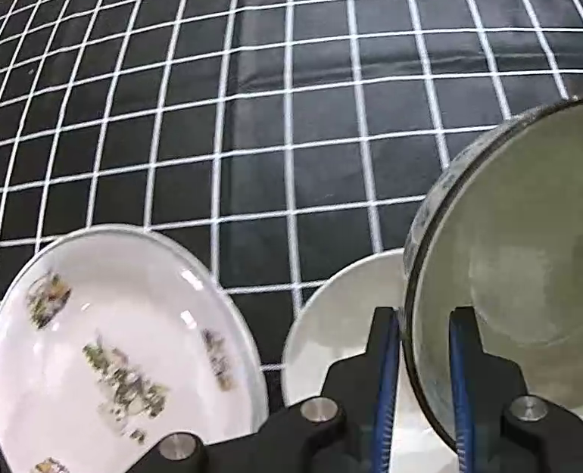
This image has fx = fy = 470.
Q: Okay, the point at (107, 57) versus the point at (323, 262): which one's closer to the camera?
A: The point at (323, 262).
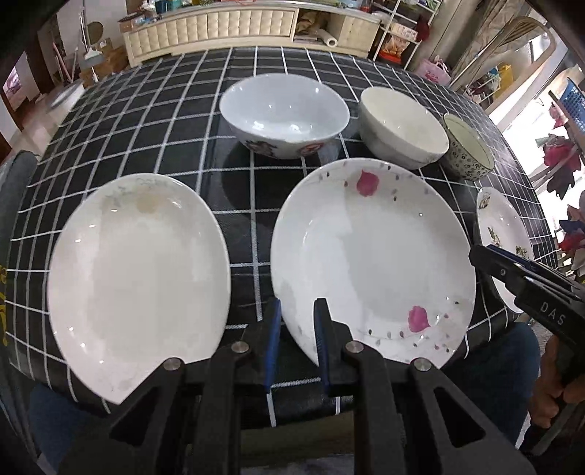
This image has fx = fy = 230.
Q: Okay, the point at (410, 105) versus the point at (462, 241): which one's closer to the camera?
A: The point at (462, 241).
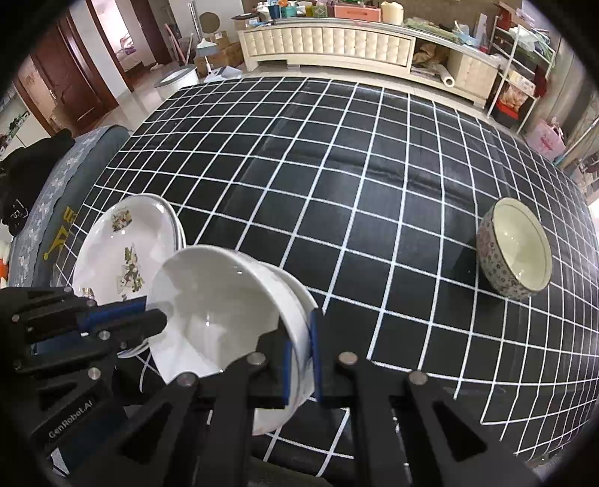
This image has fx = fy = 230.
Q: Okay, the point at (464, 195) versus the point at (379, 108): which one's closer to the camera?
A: The point at (464, 195).
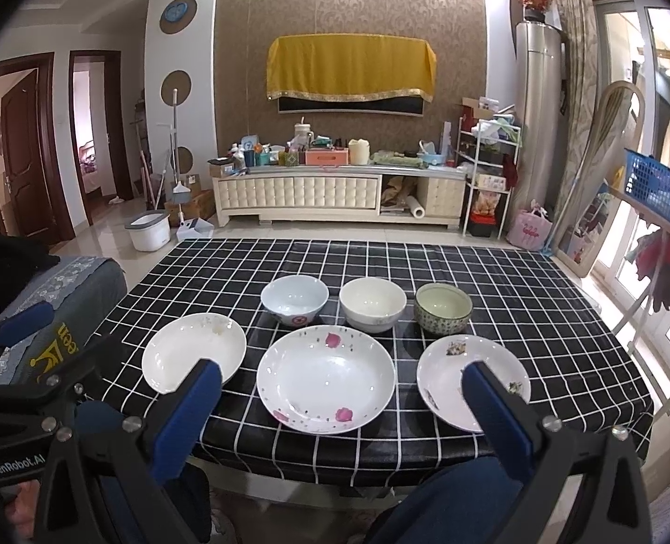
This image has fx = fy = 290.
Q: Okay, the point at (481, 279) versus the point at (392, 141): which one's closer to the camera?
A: The point at (481, 279).
